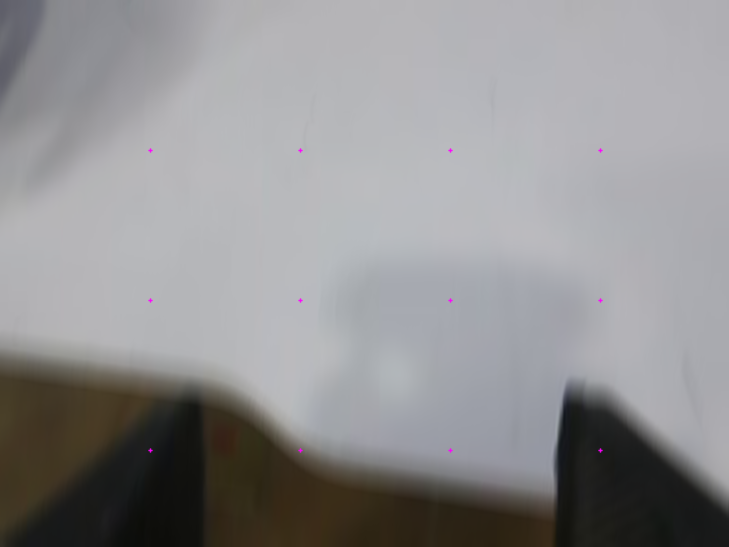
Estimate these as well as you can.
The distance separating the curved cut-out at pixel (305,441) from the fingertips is 225 mm.
